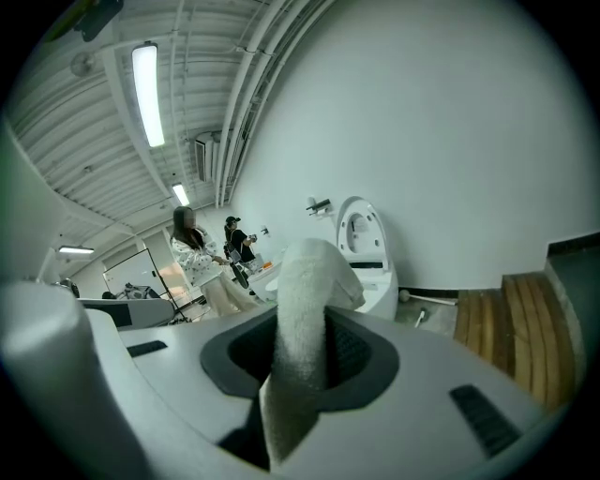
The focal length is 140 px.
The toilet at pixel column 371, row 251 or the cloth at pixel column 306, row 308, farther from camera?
That would be the toilet.
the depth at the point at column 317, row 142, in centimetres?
119.8 centimetres, roughly.
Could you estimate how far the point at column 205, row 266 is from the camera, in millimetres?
1050 millimetres from the camera.
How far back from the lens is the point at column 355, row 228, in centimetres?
Close to 108.0 centimetres.
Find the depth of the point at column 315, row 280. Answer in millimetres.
I'd say 93 millimetres.
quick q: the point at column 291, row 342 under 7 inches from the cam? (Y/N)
Y
